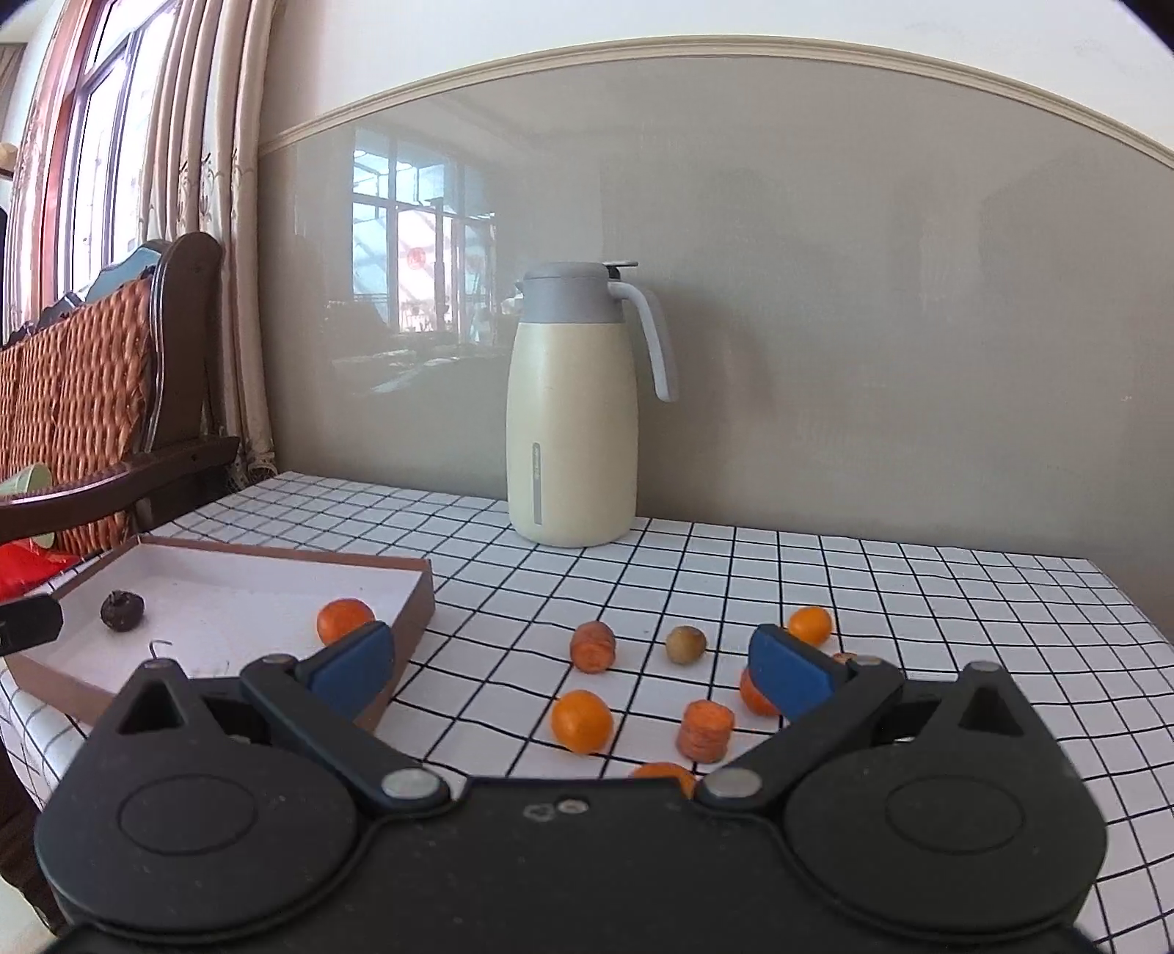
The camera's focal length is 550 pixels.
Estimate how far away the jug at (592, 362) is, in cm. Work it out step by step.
Physical size ≈ 26.9 cm
Edge pixels: (583, 546), (597, 261)
Apparent size = √((597 - 583)² + (546 - 261)²) = 285 px
Distance from the camera = focal length · physical size / apparent size = 550 · 26.9 / 285 = 51.9 cm
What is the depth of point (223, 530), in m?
0.56
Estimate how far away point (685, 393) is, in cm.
58.8
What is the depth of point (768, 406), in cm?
56.2
